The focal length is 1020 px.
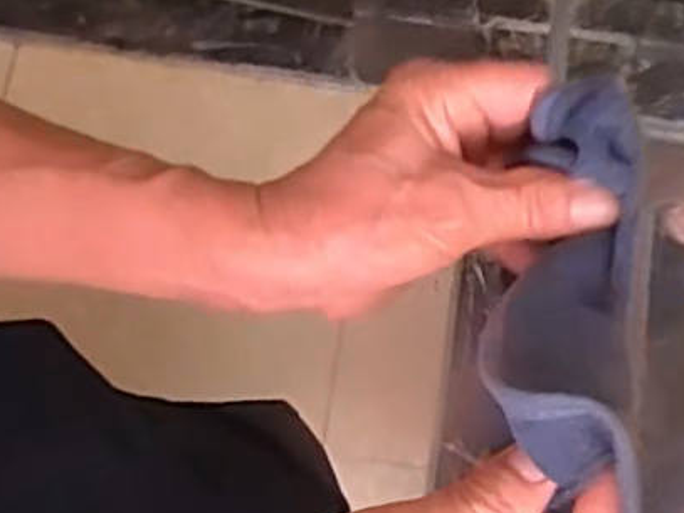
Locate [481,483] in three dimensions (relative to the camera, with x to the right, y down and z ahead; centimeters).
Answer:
(3.8, 6.2, 27.4)

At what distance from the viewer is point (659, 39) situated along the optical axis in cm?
64.7

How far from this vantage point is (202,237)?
32.6 cm

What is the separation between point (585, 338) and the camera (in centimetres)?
29.5

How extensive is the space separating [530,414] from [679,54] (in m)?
0.455

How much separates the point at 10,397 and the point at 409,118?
0.245 m

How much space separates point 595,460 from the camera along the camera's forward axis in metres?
0.267

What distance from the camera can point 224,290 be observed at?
0.339 metres

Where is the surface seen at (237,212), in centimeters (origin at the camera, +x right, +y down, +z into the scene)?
(-3.2, -1.4, 32.7)

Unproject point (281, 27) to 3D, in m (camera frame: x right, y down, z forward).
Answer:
(-0.044, -0.168, 0.770)

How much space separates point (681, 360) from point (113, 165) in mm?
471

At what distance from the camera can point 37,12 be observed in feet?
2.585

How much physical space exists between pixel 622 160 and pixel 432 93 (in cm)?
6.3

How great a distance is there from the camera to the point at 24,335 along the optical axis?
0.473m

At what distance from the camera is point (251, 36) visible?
0.772m

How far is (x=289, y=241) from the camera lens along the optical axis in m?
0.320
